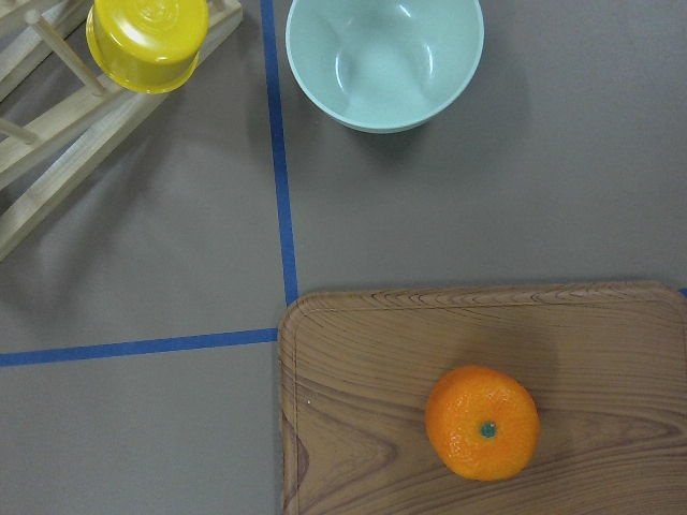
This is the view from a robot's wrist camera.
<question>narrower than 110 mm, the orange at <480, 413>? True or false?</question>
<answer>True.</answer>
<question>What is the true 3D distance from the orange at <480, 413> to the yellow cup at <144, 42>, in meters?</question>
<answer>0.301</answer>
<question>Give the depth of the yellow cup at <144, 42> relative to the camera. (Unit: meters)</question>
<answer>0.297</answer>
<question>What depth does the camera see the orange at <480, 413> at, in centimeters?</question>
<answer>30.3</answer>
